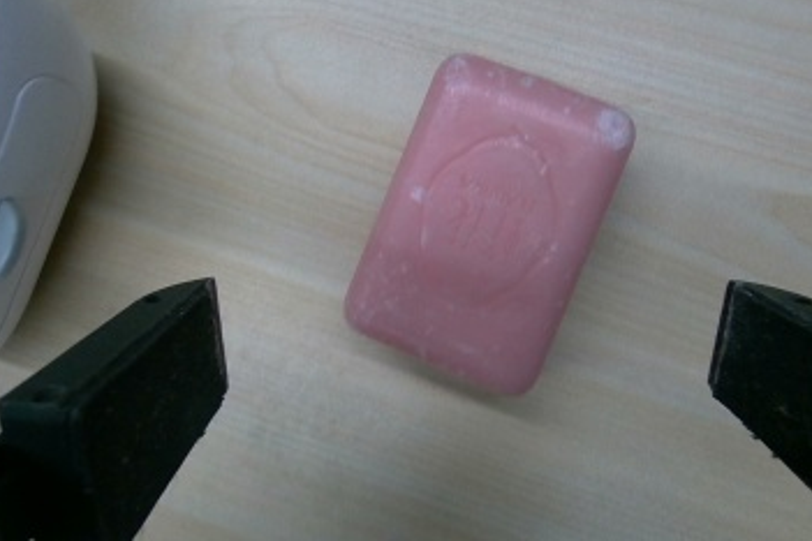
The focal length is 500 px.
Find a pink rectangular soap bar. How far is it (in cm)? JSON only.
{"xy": [510, 169], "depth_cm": 11.9}
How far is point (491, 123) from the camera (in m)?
0.119
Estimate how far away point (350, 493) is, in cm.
15.5
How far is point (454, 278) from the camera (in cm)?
12.2
